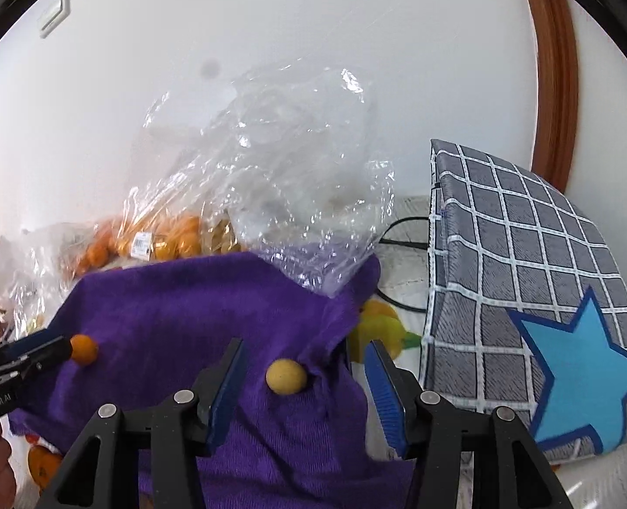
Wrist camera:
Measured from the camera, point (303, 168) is 24.1 centimeters away.
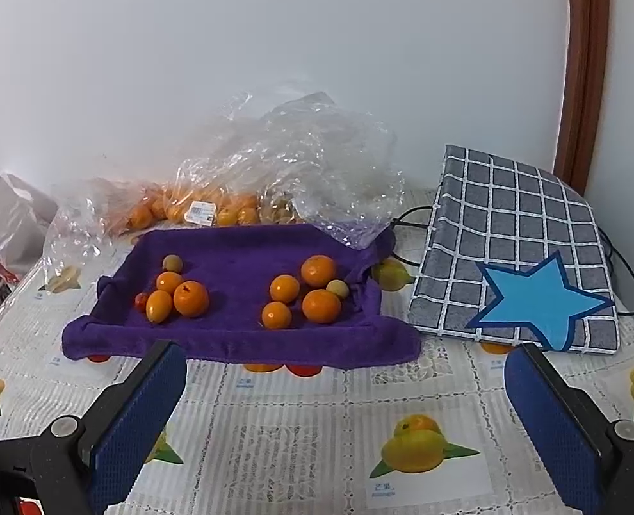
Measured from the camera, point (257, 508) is 26.1 centimeters away.
